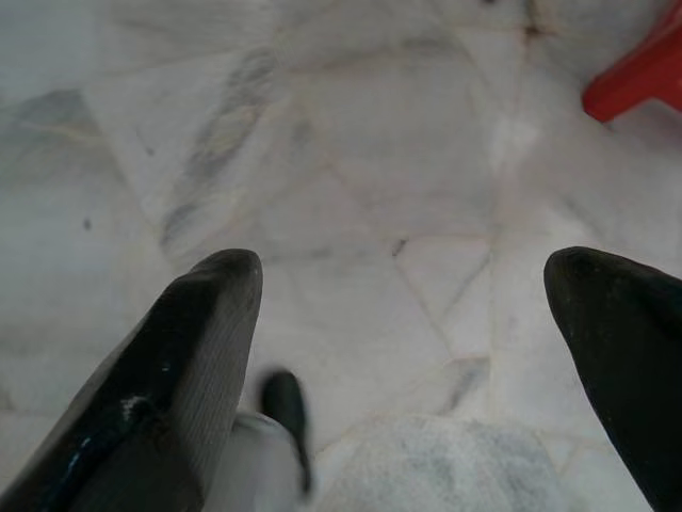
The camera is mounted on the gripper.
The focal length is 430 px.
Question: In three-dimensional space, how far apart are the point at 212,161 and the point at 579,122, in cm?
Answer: 70.9 cm.

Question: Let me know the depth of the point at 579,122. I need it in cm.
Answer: 85.5 cm.

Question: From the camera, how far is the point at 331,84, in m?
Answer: 0.779 m.

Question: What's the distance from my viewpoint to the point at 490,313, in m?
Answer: 0.708 m.

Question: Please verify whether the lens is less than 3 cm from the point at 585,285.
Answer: No.

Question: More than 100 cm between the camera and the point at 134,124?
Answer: No.

